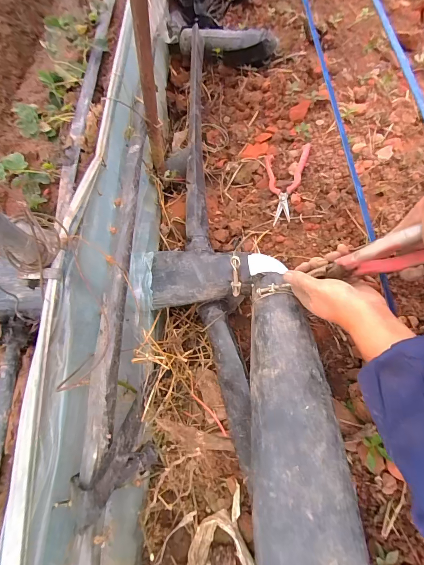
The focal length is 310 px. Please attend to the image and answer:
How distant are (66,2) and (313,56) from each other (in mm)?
2049

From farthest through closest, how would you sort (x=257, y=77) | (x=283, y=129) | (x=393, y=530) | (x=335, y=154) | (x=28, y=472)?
1. (x=257, y=77)
2. (x=283, y=129)
3. (x=335, y=154)
4. (x=393, y=530)
5. (x=28, y=472)

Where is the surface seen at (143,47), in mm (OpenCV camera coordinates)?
(-110, -375, 489)

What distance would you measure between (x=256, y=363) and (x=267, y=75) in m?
0.779

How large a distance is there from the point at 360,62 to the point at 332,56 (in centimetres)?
7.5

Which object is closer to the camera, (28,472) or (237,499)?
(28,472)

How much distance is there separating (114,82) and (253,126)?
0.406m

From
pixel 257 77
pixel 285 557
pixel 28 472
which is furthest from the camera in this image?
pixel 257 77

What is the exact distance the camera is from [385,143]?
66.9cm

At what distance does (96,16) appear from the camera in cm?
110.0

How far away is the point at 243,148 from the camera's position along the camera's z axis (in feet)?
2.544

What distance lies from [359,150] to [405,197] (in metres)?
0.139

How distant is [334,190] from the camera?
2.059 ft

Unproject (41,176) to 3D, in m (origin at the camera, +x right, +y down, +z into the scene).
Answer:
(-0.438, -0.272, 0.789)

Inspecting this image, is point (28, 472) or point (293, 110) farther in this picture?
point (293, 110)

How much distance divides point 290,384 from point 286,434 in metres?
0.059

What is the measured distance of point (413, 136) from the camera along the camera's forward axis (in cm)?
67.2

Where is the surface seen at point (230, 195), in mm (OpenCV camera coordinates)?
(45, -211, 742)

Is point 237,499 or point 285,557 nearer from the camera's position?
point 285,557

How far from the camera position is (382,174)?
62.5 cm

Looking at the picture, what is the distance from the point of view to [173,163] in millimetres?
795

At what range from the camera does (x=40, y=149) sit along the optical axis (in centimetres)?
122.5

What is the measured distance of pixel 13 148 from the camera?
125.8cm
